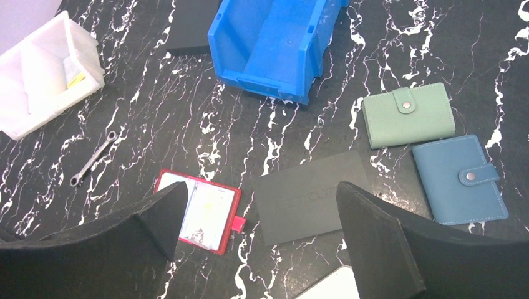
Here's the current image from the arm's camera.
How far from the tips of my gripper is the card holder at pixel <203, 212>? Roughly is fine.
12 in.

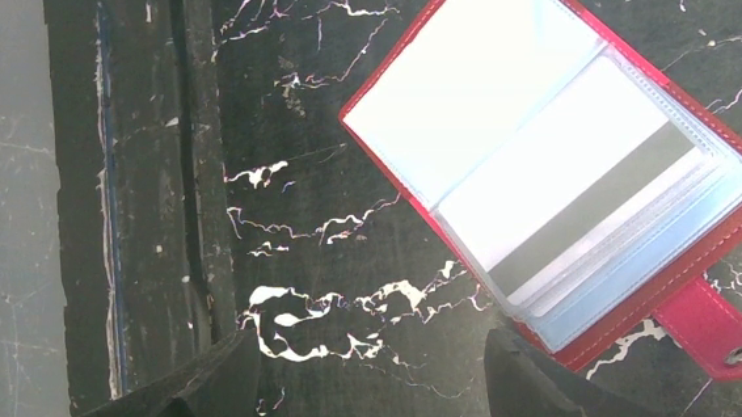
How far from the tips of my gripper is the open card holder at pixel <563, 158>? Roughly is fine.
5 in.

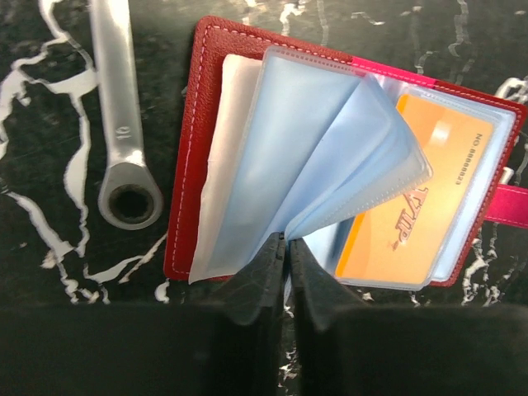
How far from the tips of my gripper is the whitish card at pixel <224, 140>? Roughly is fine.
2 in.

